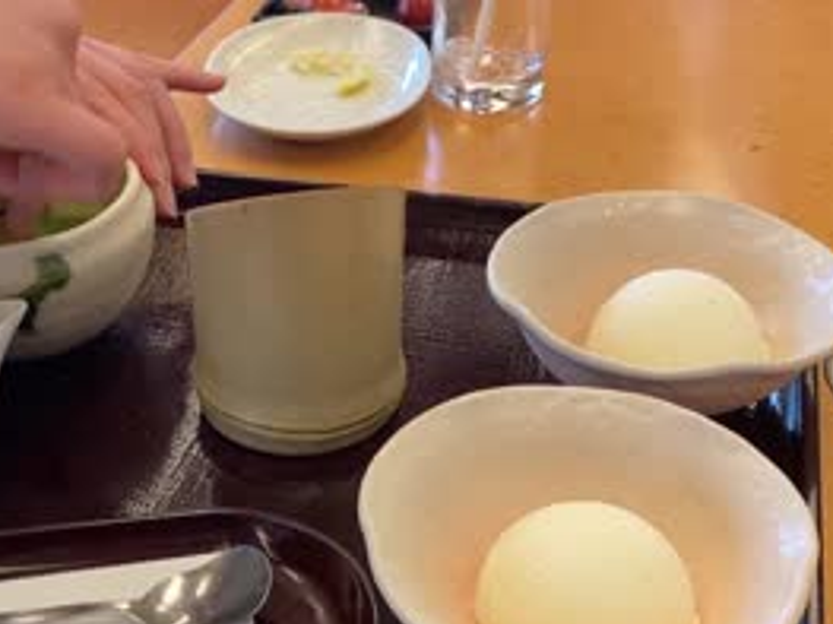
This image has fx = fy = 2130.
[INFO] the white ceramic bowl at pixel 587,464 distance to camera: 61.7 cm
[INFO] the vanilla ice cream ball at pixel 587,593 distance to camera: 57.0 cm
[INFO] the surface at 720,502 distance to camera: 59.9 cm
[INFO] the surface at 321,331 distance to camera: 66.0 cm
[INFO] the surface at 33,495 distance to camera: 66.7 cm
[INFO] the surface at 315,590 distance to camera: 61.3 cm
